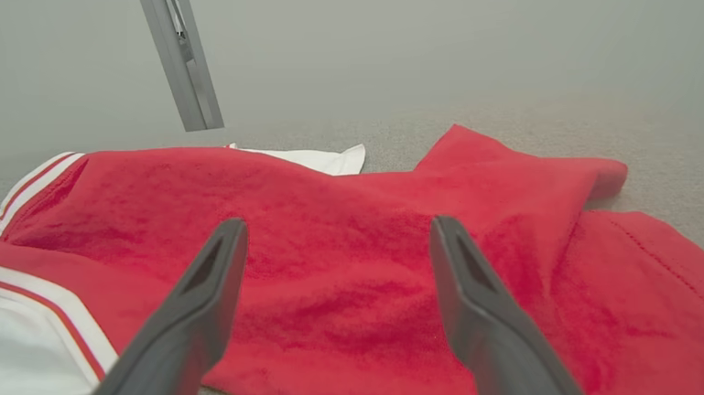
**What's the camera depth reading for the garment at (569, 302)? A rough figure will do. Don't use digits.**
seven inches

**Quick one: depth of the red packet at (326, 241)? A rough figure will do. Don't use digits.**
not in the image

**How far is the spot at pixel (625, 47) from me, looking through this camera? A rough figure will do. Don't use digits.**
twenty-eight inches

